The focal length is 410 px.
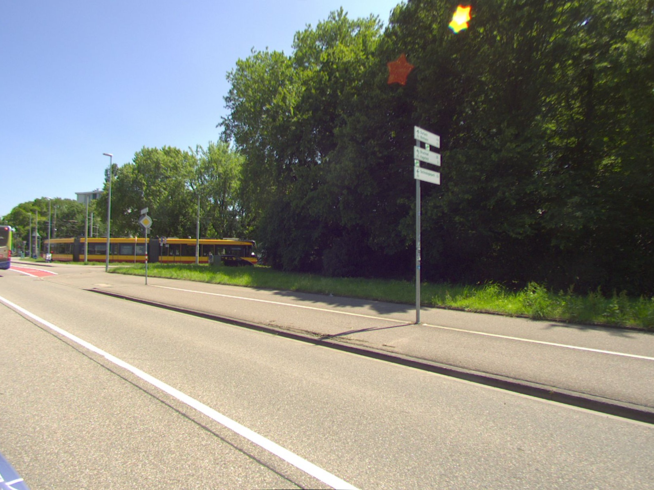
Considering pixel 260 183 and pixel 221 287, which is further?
pixel 260 183

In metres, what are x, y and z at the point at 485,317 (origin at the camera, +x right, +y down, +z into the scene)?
(3.44, 1.53, 9.09)

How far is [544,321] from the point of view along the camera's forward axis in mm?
8691

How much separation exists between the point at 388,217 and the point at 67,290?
599 inches

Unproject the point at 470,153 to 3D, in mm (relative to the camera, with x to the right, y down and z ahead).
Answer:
(5405, -3383, 15785)

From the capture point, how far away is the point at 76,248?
170 feet

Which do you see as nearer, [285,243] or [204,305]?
[204,305]

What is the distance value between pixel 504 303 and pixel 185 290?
37.7 ft

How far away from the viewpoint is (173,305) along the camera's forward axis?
38.8 feet

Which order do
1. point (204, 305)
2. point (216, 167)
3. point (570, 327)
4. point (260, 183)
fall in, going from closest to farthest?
1. point (570, 327)
2. point (204, 305)
3. point (260, 183)
4. point (216, 167)

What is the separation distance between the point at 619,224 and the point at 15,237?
30498mm

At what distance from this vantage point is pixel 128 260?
49961 millimetres

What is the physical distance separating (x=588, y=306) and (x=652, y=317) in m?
1.07

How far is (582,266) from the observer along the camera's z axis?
15600 millimetres

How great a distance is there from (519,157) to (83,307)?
1464 cm

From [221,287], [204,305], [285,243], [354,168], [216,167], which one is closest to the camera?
[204,305]

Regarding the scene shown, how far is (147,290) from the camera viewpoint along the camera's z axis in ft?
52.5

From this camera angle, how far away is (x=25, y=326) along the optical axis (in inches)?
306

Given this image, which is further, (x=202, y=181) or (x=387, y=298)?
(x=202, y=181)

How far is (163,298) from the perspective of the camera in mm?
13661

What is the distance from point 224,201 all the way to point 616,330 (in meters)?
65.1

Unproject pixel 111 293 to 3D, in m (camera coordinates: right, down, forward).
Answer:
(-8.35, 1.82, 15.36)

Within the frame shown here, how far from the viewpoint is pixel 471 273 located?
20.7 m
